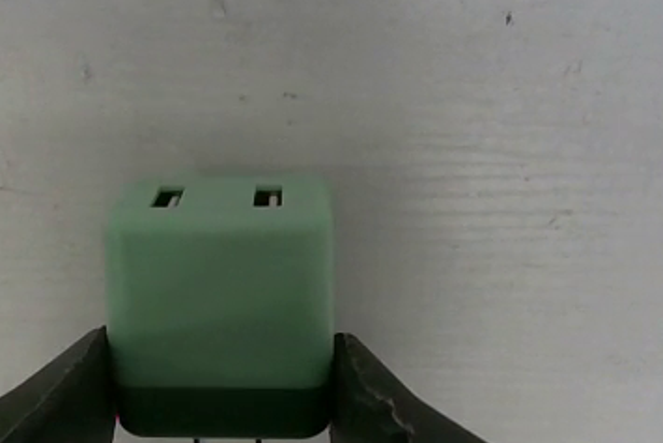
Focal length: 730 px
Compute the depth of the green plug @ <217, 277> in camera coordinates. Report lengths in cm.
about 12.6 centimetres
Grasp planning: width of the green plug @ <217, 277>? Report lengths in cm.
about 4.0 centimetres
